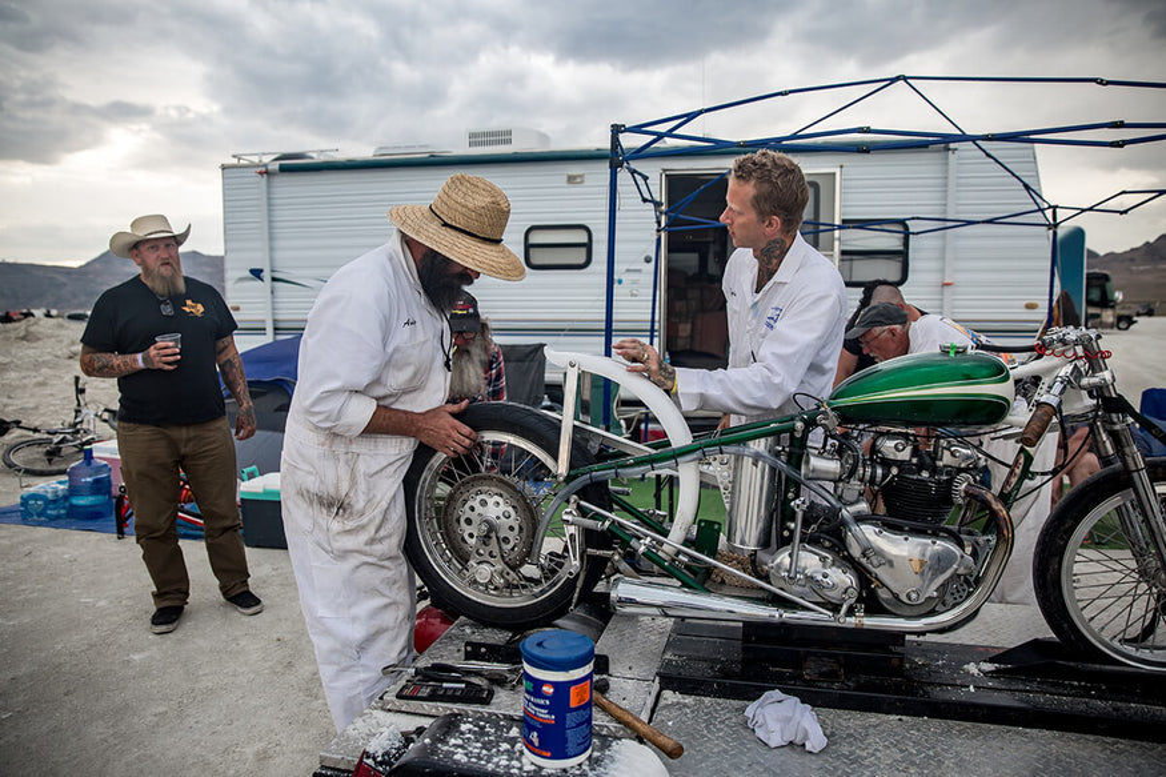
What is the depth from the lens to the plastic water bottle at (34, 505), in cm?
550.0
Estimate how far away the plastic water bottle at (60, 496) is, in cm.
555.5
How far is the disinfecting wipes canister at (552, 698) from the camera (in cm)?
161.6
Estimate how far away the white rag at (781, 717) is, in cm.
198.3
